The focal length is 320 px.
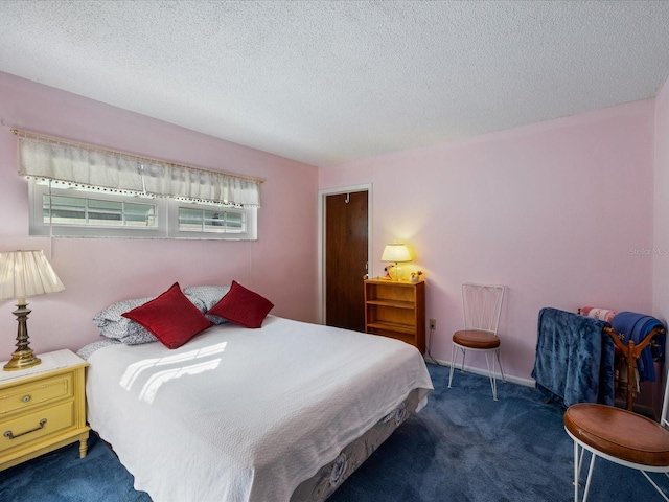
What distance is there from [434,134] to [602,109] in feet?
4.45

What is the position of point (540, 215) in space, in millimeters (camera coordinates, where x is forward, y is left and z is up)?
(2959, -1929, 327)

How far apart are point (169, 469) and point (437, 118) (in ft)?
10.0

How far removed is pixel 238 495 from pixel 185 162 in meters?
2.82

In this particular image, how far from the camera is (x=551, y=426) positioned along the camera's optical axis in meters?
2.36

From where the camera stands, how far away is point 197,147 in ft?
10.3

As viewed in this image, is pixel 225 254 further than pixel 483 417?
Yes

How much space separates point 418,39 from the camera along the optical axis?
5.75ft

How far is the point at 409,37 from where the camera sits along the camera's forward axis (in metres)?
1.74

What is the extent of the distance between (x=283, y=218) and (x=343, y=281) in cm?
122

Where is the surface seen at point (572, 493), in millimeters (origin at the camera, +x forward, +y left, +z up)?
(1716, -1289, -1311)

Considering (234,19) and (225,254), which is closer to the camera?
(234,19)

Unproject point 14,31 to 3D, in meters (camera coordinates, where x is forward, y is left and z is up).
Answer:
(1.69, 1.71, 1.17)

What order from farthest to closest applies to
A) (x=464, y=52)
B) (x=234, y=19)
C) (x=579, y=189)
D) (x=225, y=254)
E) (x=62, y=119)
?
(x=225, y=254), (x=579, y=189), (x=62, y=119), (x=464, y=52), (x=234, y=19)

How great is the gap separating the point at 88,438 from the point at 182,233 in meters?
1.73

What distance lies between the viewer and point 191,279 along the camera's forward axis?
3.11 meters

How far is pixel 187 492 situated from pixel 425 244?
3.10 metres

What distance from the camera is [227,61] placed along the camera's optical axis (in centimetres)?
195

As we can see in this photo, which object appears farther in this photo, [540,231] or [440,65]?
[540,231]

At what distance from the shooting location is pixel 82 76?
7.02 feet

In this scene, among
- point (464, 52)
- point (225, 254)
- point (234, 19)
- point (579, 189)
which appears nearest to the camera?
point (234, 19)

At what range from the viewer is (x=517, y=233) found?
3080 millimetres

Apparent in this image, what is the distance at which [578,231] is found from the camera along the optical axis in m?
2.78
